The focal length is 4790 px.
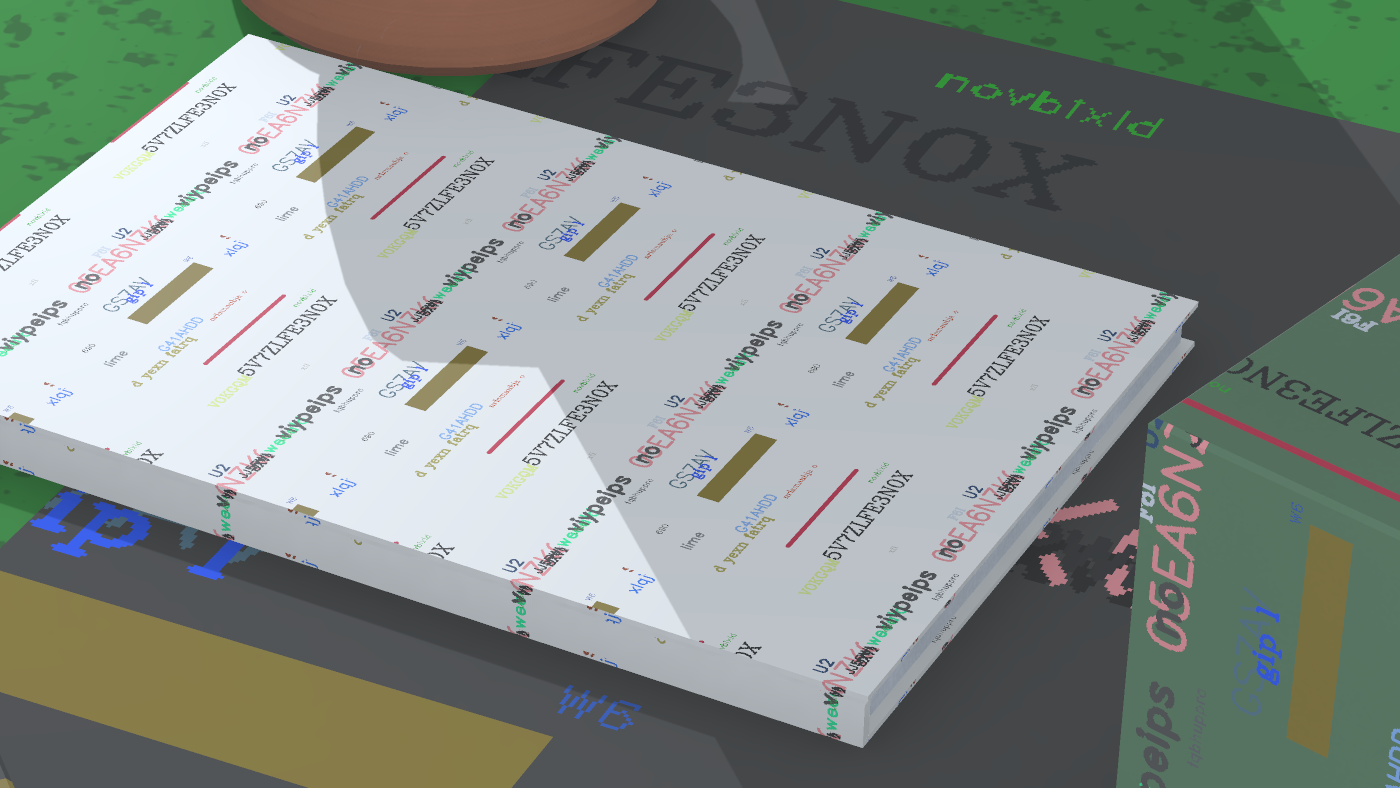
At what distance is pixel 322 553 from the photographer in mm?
757

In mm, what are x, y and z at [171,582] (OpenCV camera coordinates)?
(-83, 30, 755)

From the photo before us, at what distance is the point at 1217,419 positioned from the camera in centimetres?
63.1

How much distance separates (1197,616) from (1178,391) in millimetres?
172

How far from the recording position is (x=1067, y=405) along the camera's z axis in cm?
78.7

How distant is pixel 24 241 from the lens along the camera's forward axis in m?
0.823

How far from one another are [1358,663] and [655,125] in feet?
0.939

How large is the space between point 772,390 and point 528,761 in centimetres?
9.8

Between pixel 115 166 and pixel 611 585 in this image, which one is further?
pixel 115 166

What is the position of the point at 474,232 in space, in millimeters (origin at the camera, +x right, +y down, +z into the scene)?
(-39, -28, 829)

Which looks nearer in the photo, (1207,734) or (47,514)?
(1207,734)

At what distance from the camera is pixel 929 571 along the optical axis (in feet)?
2.449

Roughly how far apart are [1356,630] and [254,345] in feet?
0.788

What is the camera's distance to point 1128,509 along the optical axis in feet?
2.554

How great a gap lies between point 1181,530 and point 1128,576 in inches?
5.02

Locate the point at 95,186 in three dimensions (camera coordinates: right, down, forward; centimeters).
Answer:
(-10.6, -3.6, 84.0)

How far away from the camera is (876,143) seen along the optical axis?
0.877m

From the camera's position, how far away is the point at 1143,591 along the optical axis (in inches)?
25.39

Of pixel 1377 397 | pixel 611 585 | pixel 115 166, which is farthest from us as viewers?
pixel 115 166

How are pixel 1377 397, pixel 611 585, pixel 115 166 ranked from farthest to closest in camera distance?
1. pixel 115 166
2. pixel 611 585
3. pixel 1377 397

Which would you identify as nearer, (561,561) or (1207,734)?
(1207,734)

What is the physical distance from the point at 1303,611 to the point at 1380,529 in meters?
0.020

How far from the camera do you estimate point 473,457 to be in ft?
2.528
